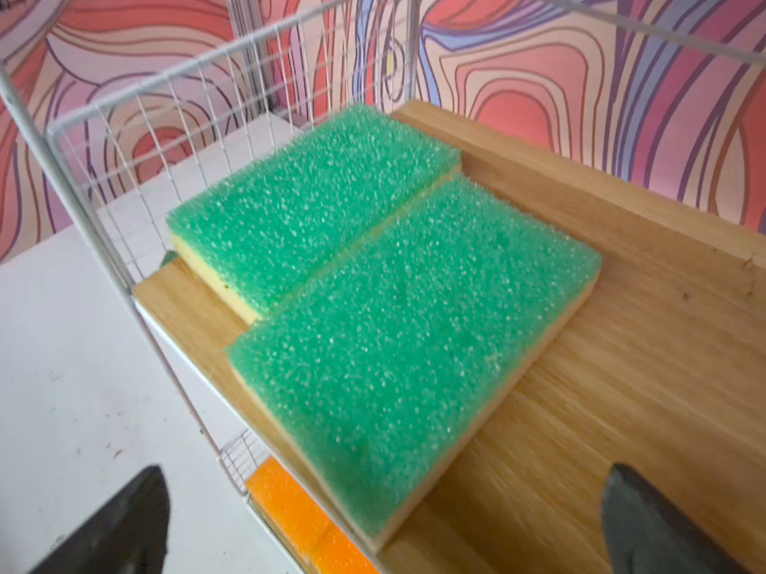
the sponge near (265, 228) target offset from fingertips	left 2 inches, up 0 inches, forward 4 inches
